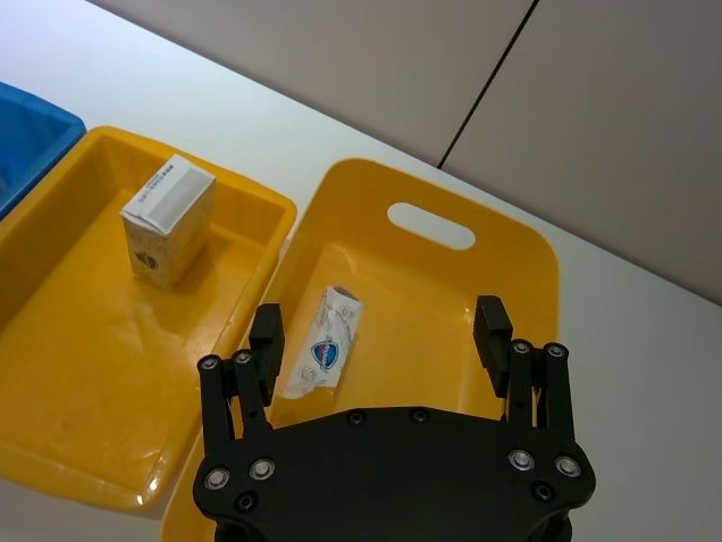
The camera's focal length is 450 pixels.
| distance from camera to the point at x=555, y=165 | 448 mm |
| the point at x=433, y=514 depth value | 99 mm |
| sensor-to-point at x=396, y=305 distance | 422 mm |
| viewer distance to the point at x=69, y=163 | 330 mm |
